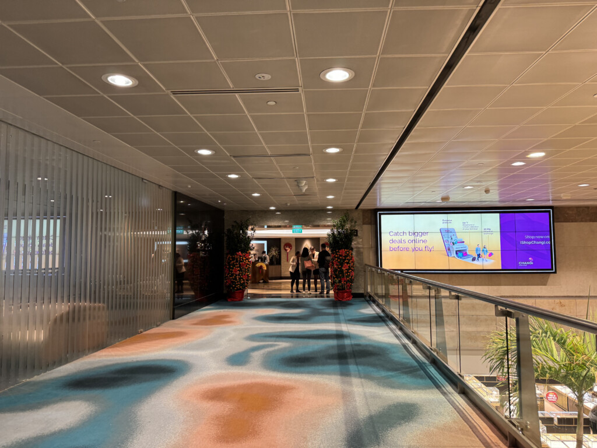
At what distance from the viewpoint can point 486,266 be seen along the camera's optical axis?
1262 centimetres

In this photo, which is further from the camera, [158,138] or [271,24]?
[158,138]

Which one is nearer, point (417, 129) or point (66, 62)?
point (66, 62)

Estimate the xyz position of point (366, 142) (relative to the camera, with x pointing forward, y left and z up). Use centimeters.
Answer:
(533, -88, 105)

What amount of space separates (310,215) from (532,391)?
1064cm

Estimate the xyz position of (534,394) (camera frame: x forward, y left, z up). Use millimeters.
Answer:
(2693, -1545, -1117)

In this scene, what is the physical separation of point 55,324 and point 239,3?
179 inches

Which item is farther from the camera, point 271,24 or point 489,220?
point 489,220

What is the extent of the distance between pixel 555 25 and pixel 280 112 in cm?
240

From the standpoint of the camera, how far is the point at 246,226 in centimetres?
1241

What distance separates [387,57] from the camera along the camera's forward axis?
302cm

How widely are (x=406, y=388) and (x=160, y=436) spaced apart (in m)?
2.43

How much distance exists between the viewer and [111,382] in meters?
4.52

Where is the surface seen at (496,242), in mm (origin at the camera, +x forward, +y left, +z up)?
(12641, -6086, -565)

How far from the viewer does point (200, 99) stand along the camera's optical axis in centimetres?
380

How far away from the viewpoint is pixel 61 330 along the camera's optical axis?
204 inches

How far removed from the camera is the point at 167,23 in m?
2.54

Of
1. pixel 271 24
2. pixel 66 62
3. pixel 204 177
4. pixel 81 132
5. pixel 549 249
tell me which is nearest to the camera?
pixel 271 24

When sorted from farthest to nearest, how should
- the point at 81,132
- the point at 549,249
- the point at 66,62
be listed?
the point at 549,249, the point at 81,132, the point at 66,62

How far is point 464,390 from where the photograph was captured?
13.3 ft

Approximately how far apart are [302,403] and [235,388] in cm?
82

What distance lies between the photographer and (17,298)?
4484 millimetres

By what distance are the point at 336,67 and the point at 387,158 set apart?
11.1 ft
